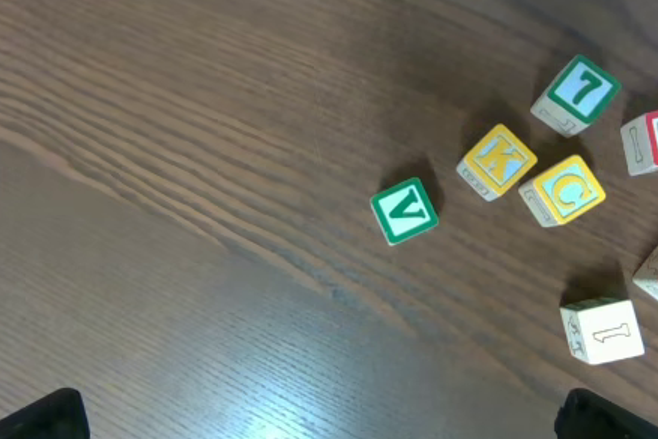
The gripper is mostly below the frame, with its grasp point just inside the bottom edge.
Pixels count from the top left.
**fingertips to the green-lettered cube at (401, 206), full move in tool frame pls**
4.9 centimetres right / 3.1 centimetres down / 19.1 centimetres forward.

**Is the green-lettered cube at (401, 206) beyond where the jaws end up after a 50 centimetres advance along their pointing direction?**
No.

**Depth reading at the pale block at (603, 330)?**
About 26.4 centimetres.

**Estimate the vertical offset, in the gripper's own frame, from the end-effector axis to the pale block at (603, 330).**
8.5 centimetres down.

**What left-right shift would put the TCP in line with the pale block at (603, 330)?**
15.6 centimetres right.

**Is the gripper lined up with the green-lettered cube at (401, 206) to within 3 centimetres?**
No.

